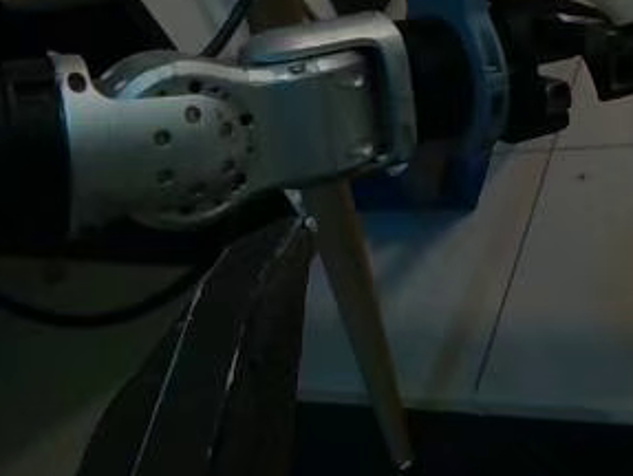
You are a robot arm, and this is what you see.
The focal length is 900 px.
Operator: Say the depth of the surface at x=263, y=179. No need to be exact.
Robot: 29 centimetres
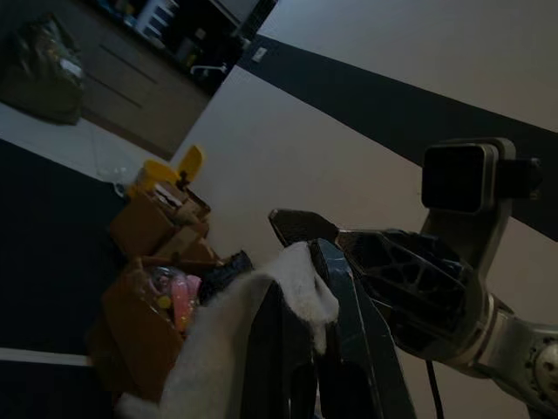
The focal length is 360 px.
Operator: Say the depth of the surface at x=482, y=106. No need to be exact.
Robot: 87 centimetres
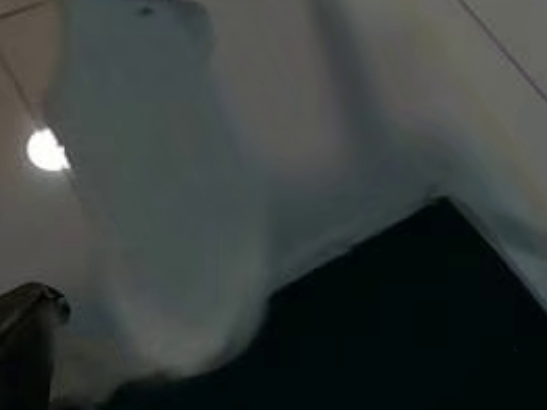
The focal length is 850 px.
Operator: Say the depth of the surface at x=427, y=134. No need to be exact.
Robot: 91 centimetres
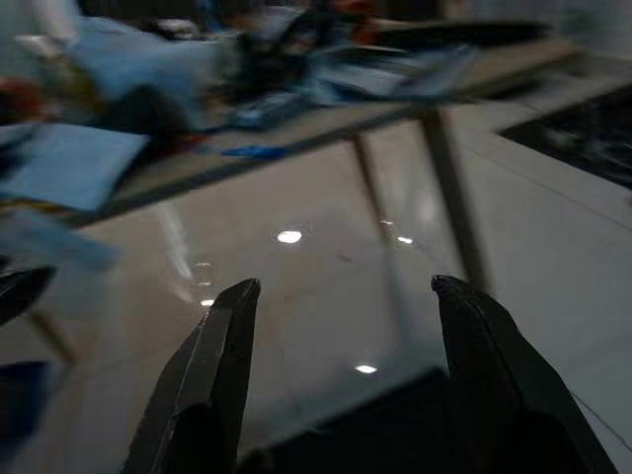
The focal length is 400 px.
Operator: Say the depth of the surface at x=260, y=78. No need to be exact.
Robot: 53 centimetres
